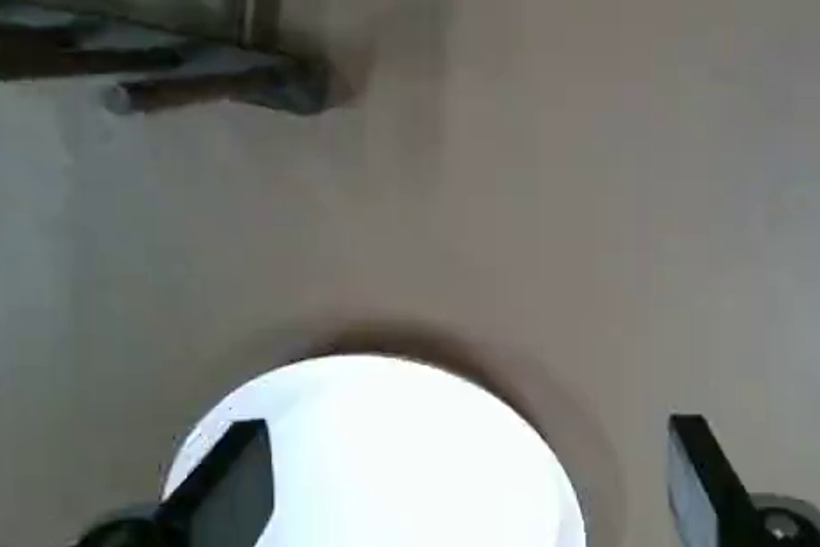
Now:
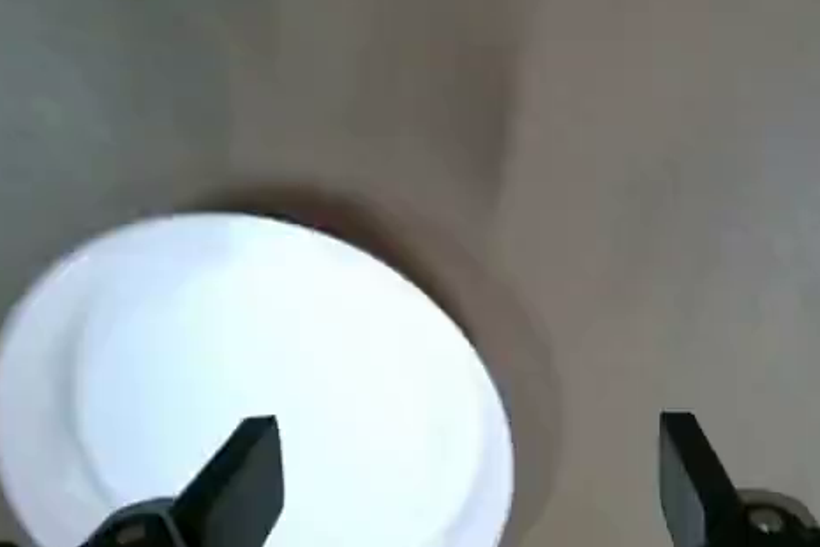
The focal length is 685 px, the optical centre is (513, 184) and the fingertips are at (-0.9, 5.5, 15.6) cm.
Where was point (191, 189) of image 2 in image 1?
[317, 333]
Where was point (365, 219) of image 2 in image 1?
[459, 348]
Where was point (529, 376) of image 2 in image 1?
[596, 470]
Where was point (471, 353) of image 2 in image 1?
[549, 452]
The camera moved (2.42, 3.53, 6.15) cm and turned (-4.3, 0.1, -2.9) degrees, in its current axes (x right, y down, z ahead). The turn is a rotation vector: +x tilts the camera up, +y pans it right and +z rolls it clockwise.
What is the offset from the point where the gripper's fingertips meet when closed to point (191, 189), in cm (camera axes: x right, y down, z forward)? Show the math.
Match in image 1: (317, 333)
Lens distortion: small
Without the rotation = (317, 333) rotated by (4.3, -0.1, 2.9) degrees = (312, 270)
Parallax in x = 312 - 191 = 121 px
Pixels from centre = 312 - 513 = -201 px
Depth = (focal length × move right - pixels from centre × move ahead) / parallax = (685 × 2.42 - (-201) × 6.15) / 121 = (1657.7 - (-1236.15)) / 121 = 2893.85 / 121 = 23.9 cm
Right of the camera = (x - centre x) × depth / focal length = (191 - 513) × 23.9 / 685 = -11.2 cm
Down from the camera = (y - centre y) × depth / focal length = (189 - 184) × 23.9 / 685 = 0.2 cm
Offset = (right, down, depth) - fingertips = (-11.2, 0.2, 23.9) - (-0.9, 5.5, 15.6) = (-10.3, -5.3, 8.3) cm
Would the fingertips close on that exact spot? no
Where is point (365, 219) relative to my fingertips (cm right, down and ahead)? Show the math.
Match in image 1: (459, 348)
Lens distortion: small
Without the rotation = (459, 348) rotated by (4.3, -0.1, 2.9) degrees = (452, 292)
Parallax in x = 452 - 365 = 87 px
Pixels from centre = 452 - 513 = -61 px
Depth = (focal length × move right - pixels from centre × move ahead) / parallax = (685 × 2.42 - (-61) × 6.15) / 87 = (1657.7 - (-375.15)) / 87 = 2032.85 / 87 = 23.4 cm
Right of the camera = (x - centre x) × depth / focal length = (365 - 513) × 23.4 / 685 = -5.1 cm
Down from the camera = (y - centre y) × depth / focal length = (219 - 184) × 23.4 / 685 = 1.2 cm
Offset = (right, down, depth) - fingertips = (-5.1, 1.2, 23.4) - (-0.9, 5.5, 15.6) = (-4.2, -4.3, 7.8) cm
Would the fingertips close on that exact spot? no
